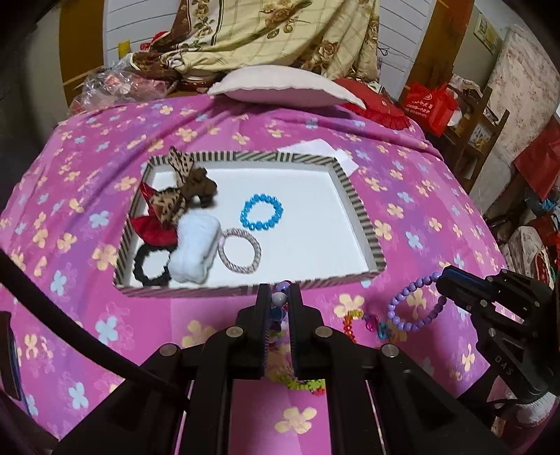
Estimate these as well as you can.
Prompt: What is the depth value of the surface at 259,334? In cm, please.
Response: 8.1

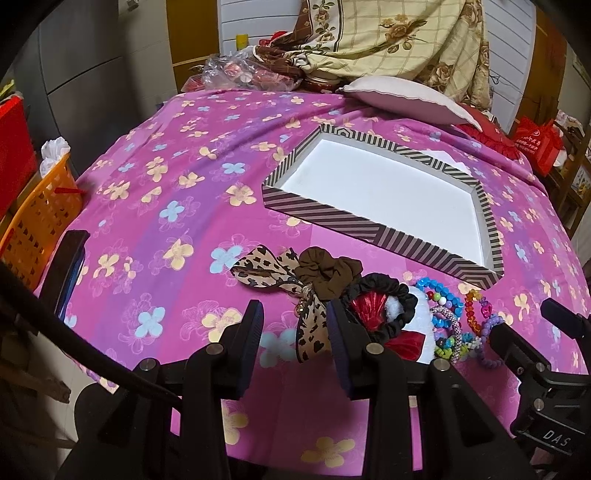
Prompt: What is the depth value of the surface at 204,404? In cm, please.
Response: 4.9

